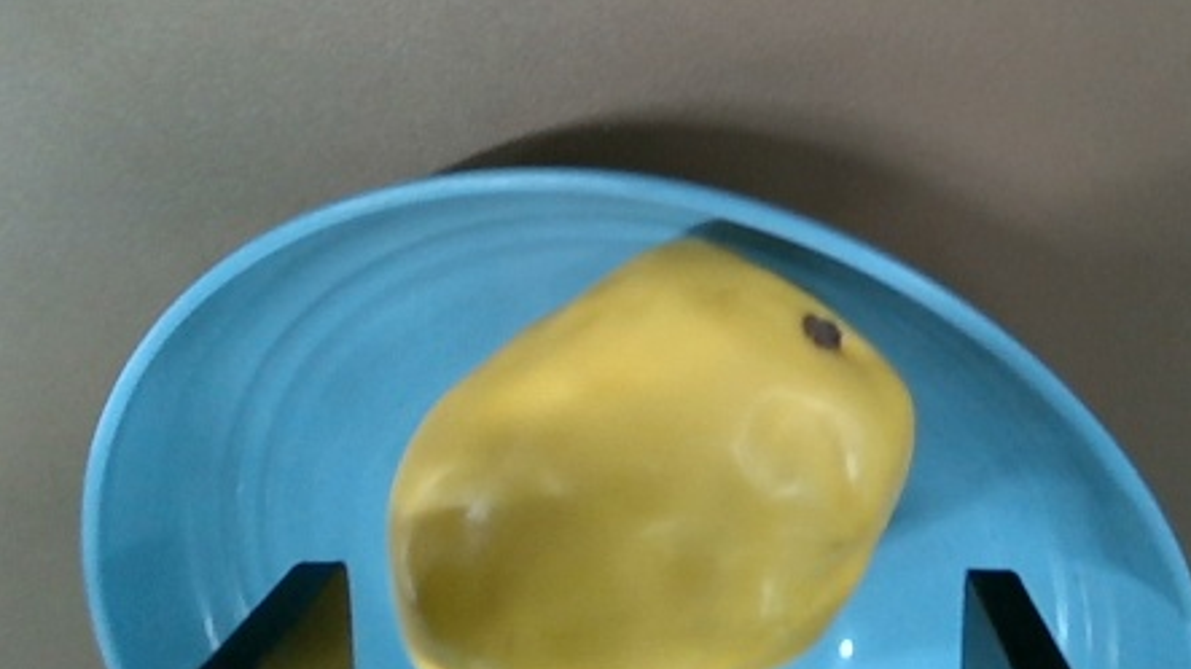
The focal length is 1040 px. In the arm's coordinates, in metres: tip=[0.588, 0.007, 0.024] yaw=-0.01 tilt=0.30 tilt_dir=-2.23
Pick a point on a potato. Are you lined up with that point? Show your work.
Potato: pixel (651, 506)
Going straight down, the gripper lands at: (666, 592)
Offset right in the picture: about 0.004 m
Offset up in the picture: about 0.032 m
Picture right, in the arm's axes = (cos(yaw), sin(yaw)) = (cos(-0.01), sin(-0.01)) = (1.000, -0.010)
Picture up, in the arm's axes = (-sin(yaw), cos(yaw)) = (0.010, 1.000)
Move = offset right * picture right + offset up * picture up = 0.004 * (1.000, -0.010) + 0.032 * (0.010, 1.000) = (0.004, 0.032) m
Target = tip + move = (0.588, 0.007) + (0.004, 0.032) = (0.592, 0.039) m
Length of the move = sqrt(0.004^2 + 0.032^2) = 0.032 m
Lined up (within 0.02 m)? 0.032 >= 0.02, so no
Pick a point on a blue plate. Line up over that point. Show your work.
Blue plate: pixel (221, 425)
Going straight down, the gripper lands at: (666, 592)
Offset right in the picture: about -0.085 m
Offset up in the picture: about 0.012 m
Picture right, in the arm's axes = (cos(yaw), sin(yaw)) = (cos(-0.01), sin(-0.01)) = (1.000, -0.010)
Picture up, in the arm's axes = (-sin(yaw), cos(yaw)) = (0.010, 1.000)
Move = offset right * picture right + offset up * picture up = -0.085 * (1.000, -0.010) + 0.012 * (0.010, 1.000) = (-0.085, 0.013) m
Target = tip + move = (0.588, 0.007) + (-0.085, 0.013) = (0.503, 0.020) m
Length of the move = sqrt((-0.085)^2 + 0.013^2) = 0.086 m
Lined up before moving (within 0.02 m)? 0.086 >= 0.02, so no
